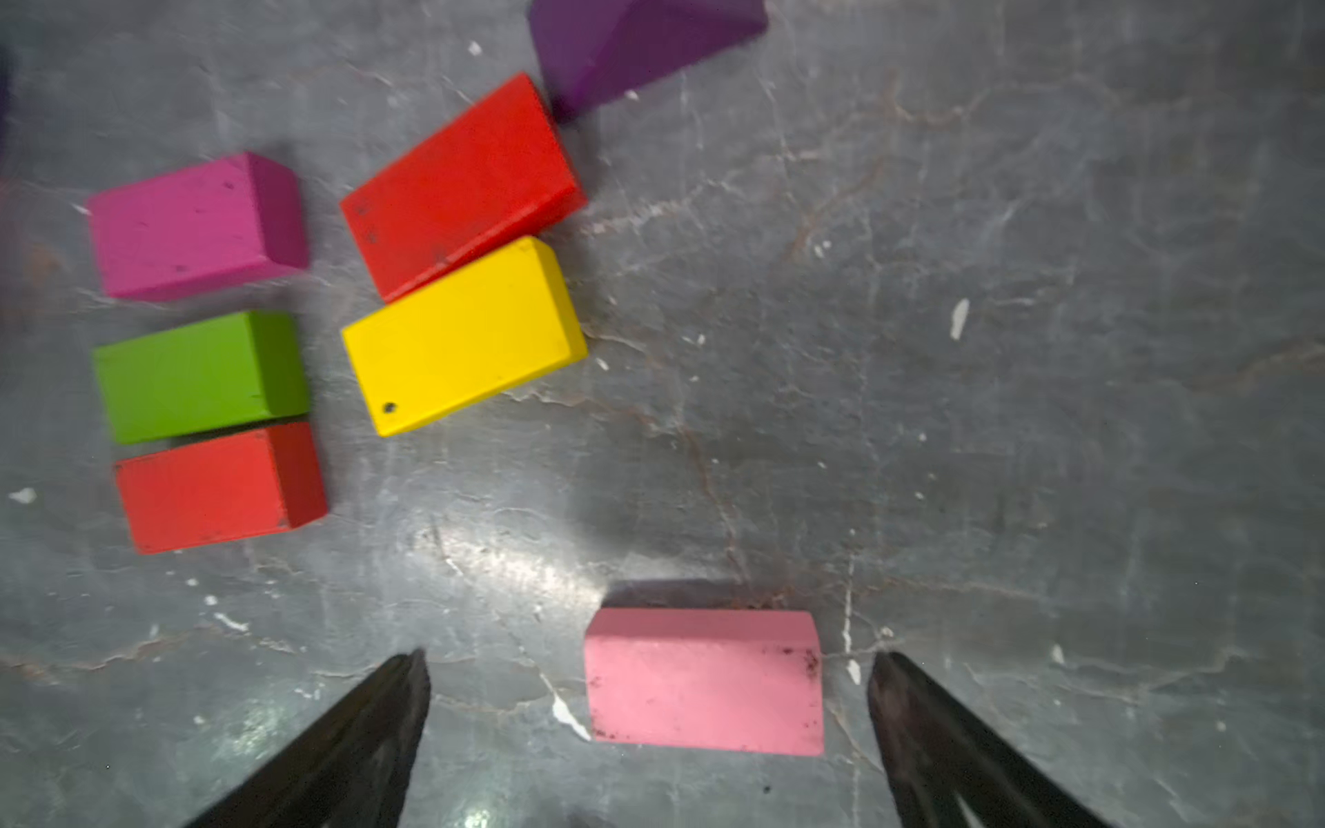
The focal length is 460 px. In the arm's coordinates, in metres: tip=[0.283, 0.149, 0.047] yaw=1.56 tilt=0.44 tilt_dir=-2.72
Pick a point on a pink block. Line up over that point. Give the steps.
Pink block: at (702, 681)
Going straight down, the gripper lands at: (673, 603)
Offset right in the image: about 0.008 m
Offset up in the image: about -0.015 m
Image right, in the arm's axes = (cos(yaw), sin(yaw)) = (cos(1.56), sin(1.56)) = (0.011, 1.000)
Image up, in the arm's axes = (-sin(yaw), cos(yaw)) = (-1.000, 0.011)
Move = offset right * image right + offset up * image up = 0.008 * (0.011, 1.000) + (-0.015) * (-1.000, 0.011) = (0.015, 0.008) m
Goal = tip + move = (0.283, 0.149) + (0.015, 0.008) = (0.298, 0.157) m
Length of the move = sqrt(0.015^2 + 0.008^2) = 0.017 m
Lined up to begin with (within 0.02 m)? 0.017 < 0.02, so yes
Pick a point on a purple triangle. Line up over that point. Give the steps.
Purple triangle: at (646, 43)
Going straight down, the gripper lands at: (673, 603)
Offset right in the image: about -0.006 m
Offset up in the image: about 0.129 m
Image right, in the arm's axes = (cos(yaw), sin(yaw)) = (cos(1.56), sin(1.56)) = (0.011, 1.000)
Image up, in the arm's axes = (-sin(yaw), cos(yaw)) = (-1.000, 0.011)
Move = offset right * image right + offset up * image up = -0.006 * (0.011, 1.000) + 0.129 * (-1.000, 0.011) = (-0.129, -0.005) m
Goal = tip + move = (0.283, 0.149) + (-0.129, -0.005) = (0.154, 0.144) m
Length of the move = sqrt((-0.129)^2 + (-0.005)^2) = 0.129 m
Lined up to begin with (within 0.02 m)? 0.129 >= 0.02, so no
